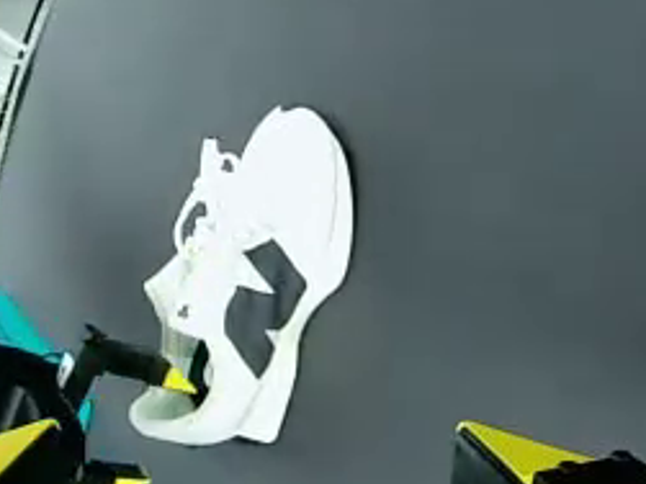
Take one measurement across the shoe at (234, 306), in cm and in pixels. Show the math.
Real size ≈ 29.0 cm
Endpoints: (179, 440), (314, 114)
Size in pixels = √((314 − 179)² + (440 − 114)²) = 353 px
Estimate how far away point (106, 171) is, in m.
0.725
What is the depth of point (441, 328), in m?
0.366
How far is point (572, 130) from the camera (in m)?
0.319
